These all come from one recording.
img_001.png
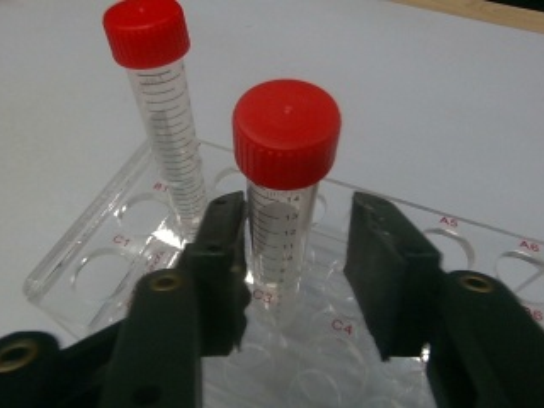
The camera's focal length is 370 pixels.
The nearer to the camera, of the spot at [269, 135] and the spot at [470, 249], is the spot at [269, 135].
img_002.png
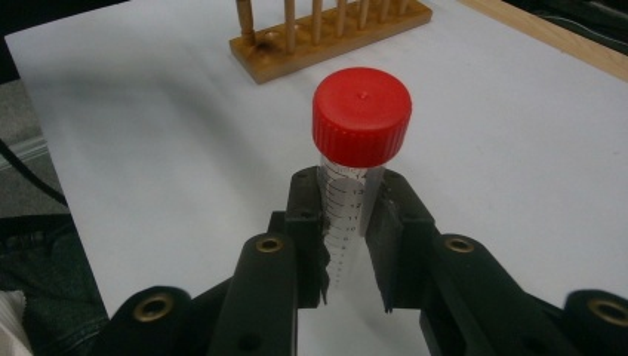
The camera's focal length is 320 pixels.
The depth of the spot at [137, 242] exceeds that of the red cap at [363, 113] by 15.6 cm.
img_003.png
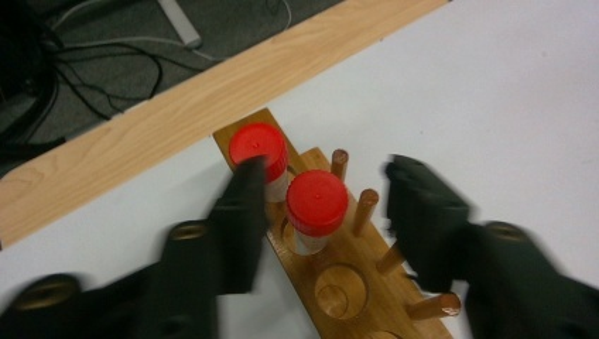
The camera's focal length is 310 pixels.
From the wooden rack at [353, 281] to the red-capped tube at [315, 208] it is 5.4 cm.
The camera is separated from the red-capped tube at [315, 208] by 9.7 cm.
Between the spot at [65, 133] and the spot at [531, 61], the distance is 134.6 cm.
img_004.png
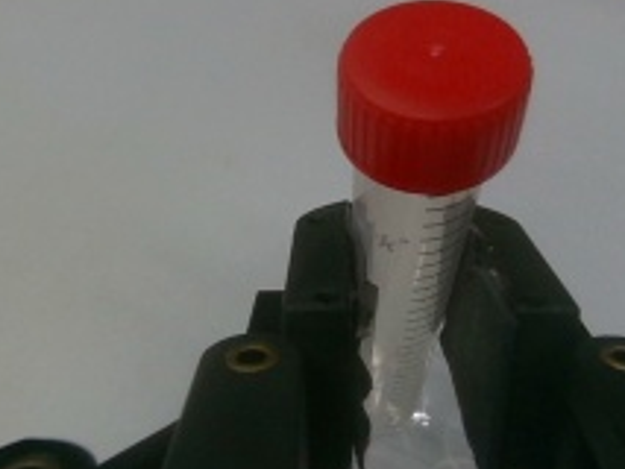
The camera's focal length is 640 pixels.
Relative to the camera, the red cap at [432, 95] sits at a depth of 5.1 cm.
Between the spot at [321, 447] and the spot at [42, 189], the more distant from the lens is the spot at [42, 189].
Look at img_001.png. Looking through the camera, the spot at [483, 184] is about 23.0 cm away.
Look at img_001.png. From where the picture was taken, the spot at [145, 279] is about 7.0 cm away.
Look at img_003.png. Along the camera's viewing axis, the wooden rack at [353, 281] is 13.2 cm out.
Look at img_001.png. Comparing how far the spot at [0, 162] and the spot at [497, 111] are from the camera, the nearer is the spot at [0, 162].
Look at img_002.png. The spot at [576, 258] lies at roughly 22.1 cm from the camera.
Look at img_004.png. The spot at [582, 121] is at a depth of 29.2 cm.
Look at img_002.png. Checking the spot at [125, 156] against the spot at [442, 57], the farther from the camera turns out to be the spot at [442, 57].
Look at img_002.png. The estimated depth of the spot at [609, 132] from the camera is 29.2 cm.
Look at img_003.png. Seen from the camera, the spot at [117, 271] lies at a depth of 22.6 cm.
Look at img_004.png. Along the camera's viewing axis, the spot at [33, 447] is 6.3 cm out.
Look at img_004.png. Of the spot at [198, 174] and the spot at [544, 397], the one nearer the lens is the spot at [544, 397].
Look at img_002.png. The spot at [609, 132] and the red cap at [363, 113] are 34.6 cm apart.
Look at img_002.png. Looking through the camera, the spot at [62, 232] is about 31.4 cm away.
